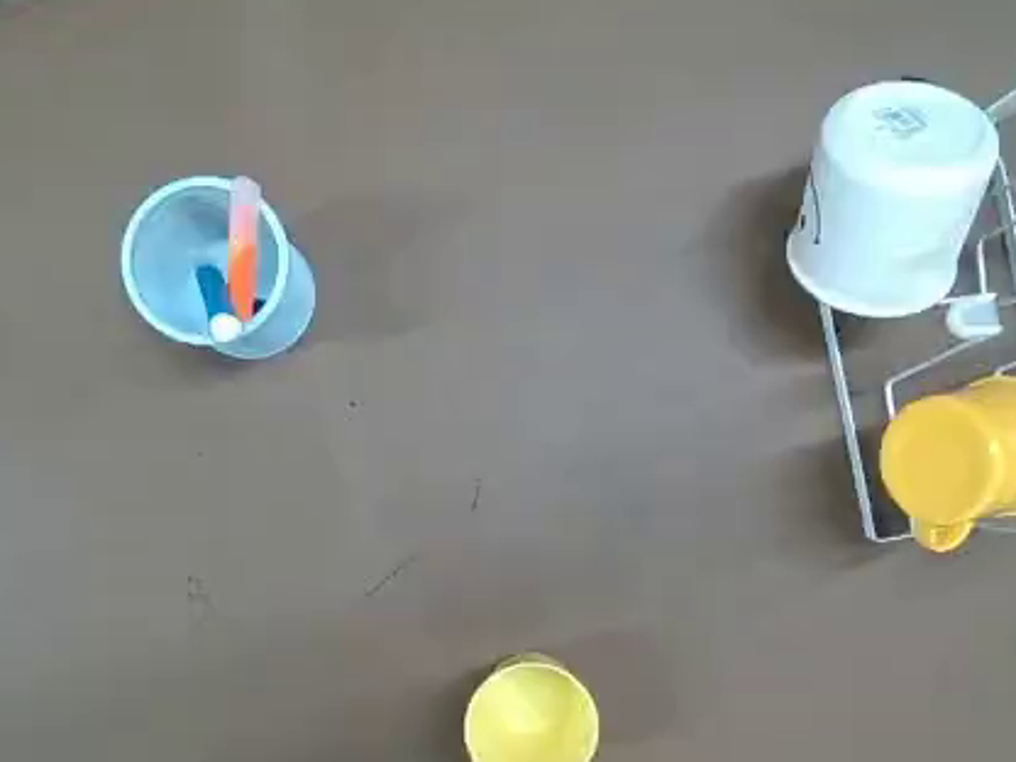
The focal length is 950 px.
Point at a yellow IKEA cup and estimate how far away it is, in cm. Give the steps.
Position in the image: (983, 450)
Edges: (948, 393), (1007, 514)
Size in pixels = √((1007 − 948)² + (514 − 393)²) = 135 px
Actual size ≈ 7.0 cm
Depth = focal length × actual size ÷ size in pixels = 950 × 7.0 ÷ 135 = 49.3 cm
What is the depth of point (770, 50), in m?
0.60
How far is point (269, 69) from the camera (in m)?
0.60
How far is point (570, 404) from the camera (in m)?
0.61
